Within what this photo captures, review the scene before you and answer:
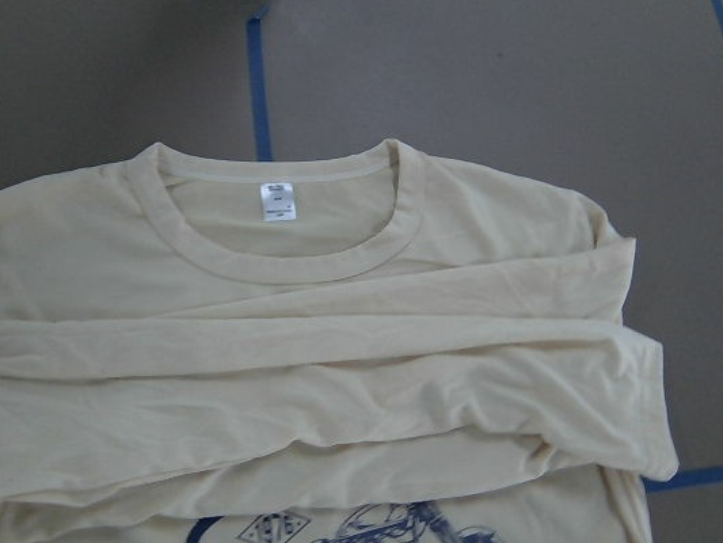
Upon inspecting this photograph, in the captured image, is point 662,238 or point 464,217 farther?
point 662,238

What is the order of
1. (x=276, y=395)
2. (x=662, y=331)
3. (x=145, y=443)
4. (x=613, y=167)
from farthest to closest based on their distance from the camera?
(x=613, y=167), (x=662, y=331), (x=276, y=395), (x=145, y=443)

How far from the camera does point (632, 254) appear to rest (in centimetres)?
43.3

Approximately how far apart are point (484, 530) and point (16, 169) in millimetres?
352

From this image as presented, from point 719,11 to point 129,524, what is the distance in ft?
1.980

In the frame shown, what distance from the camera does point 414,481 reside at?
1.184 feet

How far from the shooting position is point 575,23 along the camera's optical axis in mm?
513

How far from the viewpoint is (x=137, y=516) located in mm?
327

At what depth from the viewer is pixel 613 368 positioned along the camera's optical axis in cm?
40.9

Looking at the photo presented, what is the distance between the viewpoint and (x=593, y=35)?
1.681ft

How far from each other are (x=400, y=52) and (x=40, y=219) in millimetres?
273

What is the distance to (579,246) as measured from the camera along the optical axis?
44.3 cm

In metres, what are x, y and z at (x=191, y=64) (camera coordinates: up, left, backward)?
(0.140, 0.115, -0.428)

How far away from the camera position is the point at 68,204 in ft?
1.237

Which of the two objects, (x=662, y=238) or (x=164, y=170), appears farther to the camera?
(x=662, y=238)

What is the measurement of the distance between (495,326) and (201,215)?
0.199 metres

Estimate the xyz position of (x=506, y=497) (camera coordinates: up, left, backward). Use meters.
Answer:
(-0.134, -0.086, -0.372)

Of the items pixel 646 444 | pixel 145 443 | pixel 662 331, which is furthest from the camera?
pixel 662 331

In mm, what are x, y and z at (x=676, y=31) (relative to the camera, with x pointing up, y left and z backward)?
(199, -261, -533)

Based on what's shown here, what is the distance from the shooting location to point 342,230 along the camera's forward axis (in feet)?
1.340

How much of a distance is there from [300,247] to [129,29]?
0.193 meters

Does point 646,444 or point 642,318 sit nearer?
point 646,444

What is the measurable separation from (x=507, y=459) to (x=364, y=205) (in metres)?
0.183
